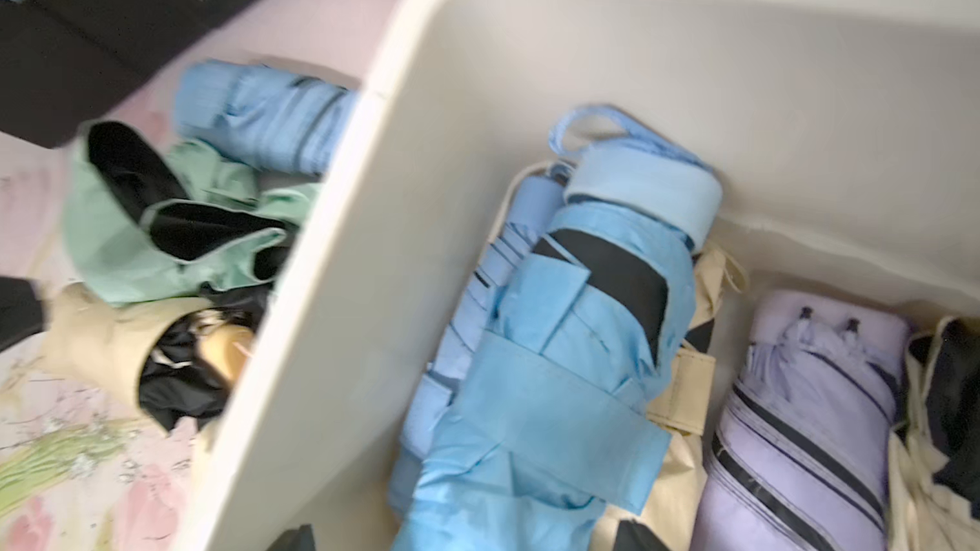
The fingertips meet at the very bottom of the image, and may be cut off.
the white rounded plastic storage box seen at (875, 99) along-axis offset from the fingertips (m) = 0.053
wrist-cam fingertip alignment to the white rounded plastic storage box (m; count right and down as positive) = 0.100, -0.082
